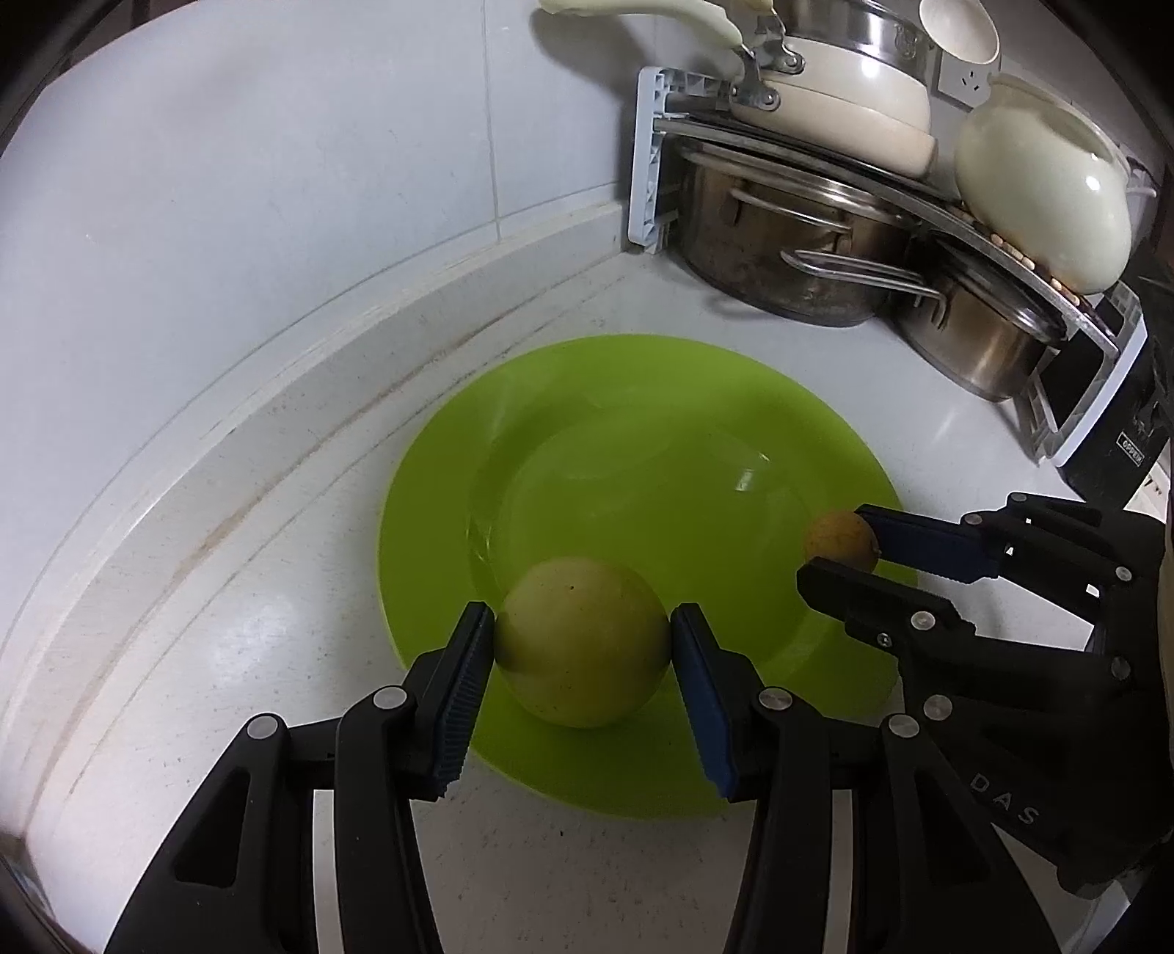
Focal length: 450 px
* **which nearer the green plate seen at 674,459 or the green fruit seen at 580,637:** The green fruit.
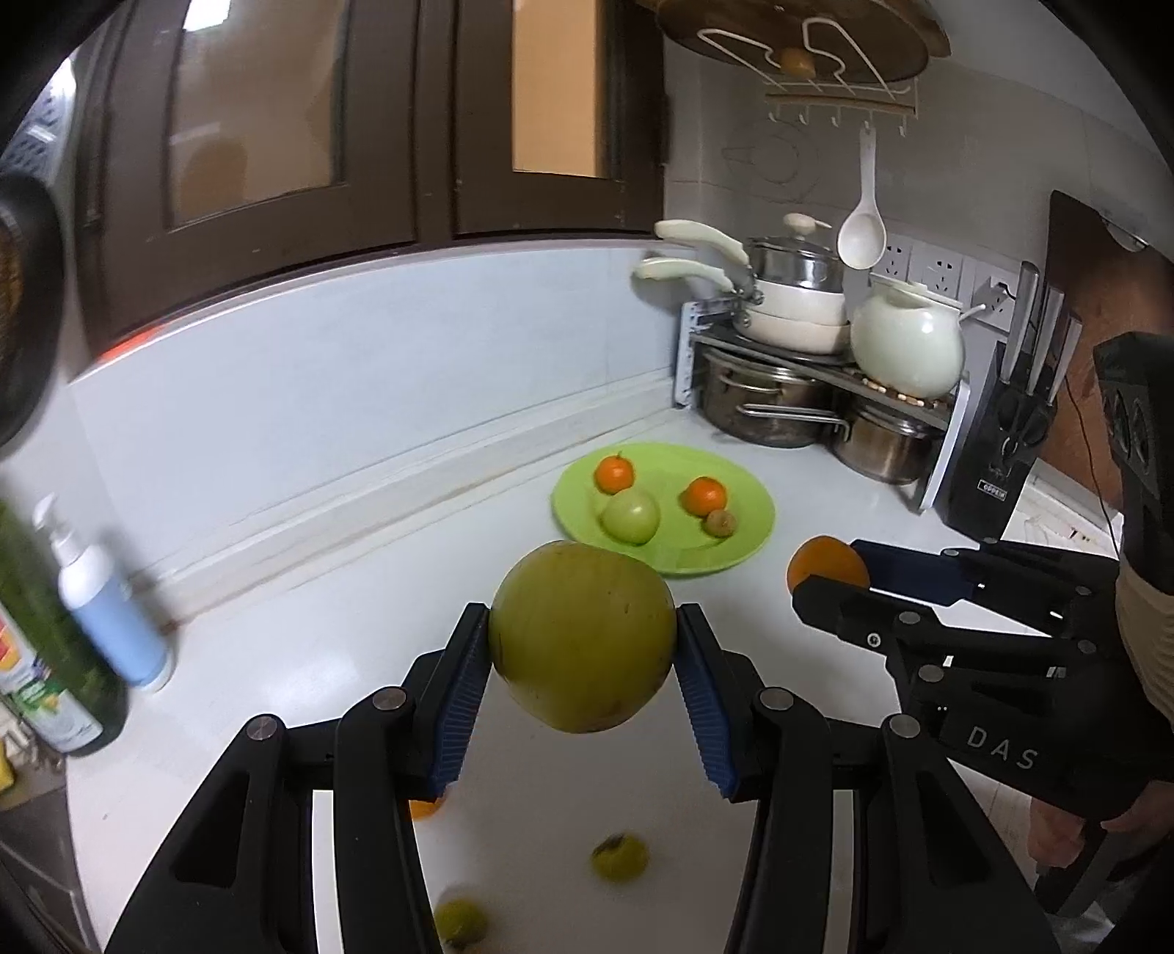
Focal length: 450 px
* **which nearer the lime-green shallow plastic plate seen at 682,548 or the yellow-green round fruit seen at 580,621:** The yellow-green round fruit.
